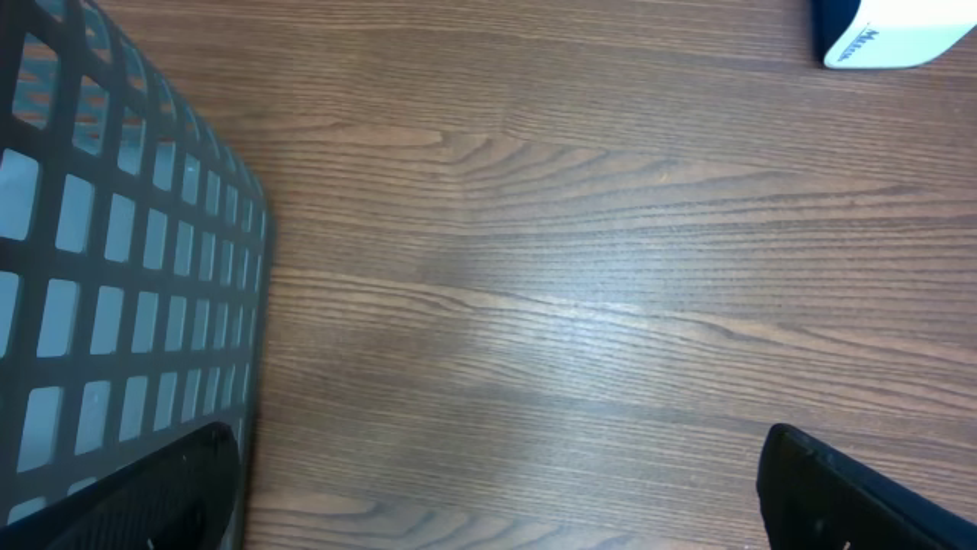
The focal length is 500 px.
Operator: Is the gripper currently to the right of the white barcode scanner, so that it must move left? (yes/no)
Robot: No.
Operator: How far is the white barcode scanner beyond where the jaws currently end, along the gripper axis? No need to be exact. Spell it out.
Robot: Thirty-two centimetres.
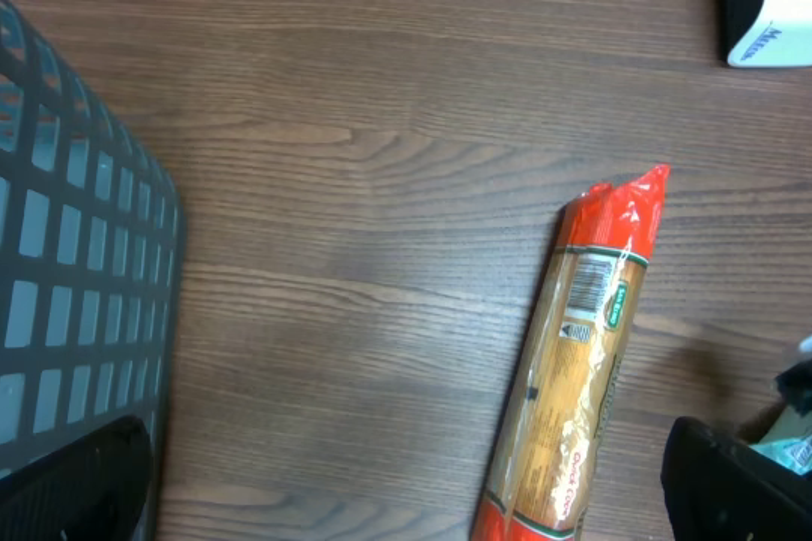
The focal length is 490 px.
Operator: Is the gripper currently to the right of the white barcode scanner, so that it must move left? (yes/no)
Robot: No.
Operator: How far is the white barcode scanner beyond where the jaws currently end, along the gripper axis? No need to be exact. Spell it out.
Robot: Thirty-two centimetres.
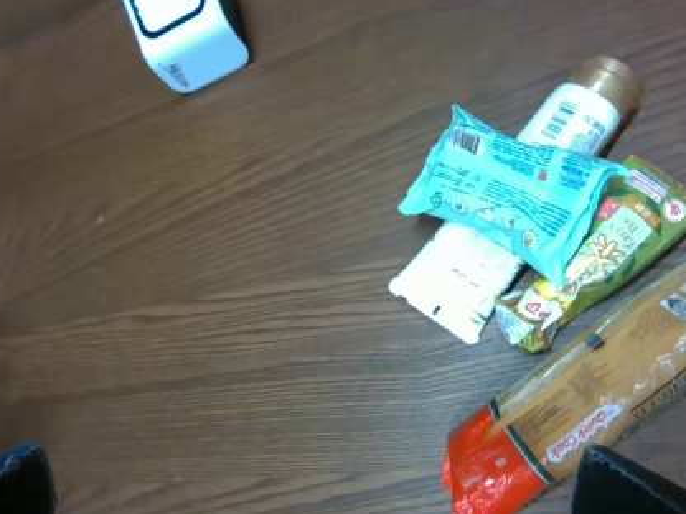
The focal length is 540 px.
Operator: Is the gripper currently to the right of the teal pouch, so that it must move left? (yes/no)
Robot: No.
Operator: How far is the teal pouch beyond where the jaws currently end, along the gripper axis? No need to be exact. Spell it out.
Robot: Twenty-seven centimetres.
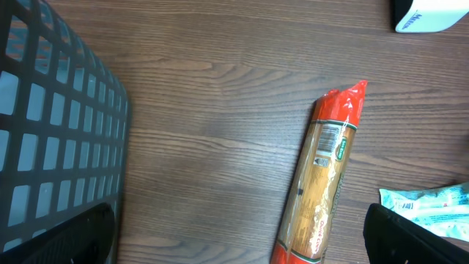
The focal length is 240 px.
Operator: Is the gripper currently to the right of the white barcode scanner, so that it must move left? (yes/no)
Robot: No.
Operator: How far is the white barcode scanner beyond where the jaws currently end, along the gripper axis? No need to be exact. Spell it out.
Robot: Thirty-two centimetres.
